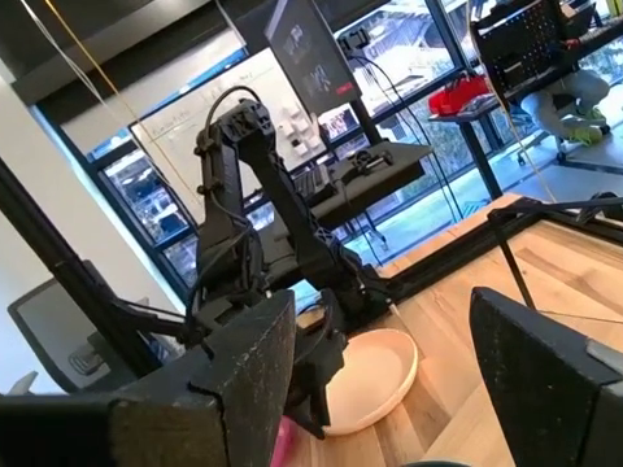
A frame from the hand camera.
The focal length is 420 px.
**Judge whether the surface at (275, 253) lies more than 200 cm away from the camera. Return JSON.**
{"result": false}

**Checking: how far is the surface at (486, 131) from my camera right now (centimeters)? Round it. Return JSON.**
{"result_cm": 346}

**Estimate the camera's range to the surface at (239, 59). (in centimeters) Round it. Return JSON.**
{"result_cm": 335}

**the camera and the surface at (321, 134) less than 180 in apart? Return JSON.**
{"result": true}

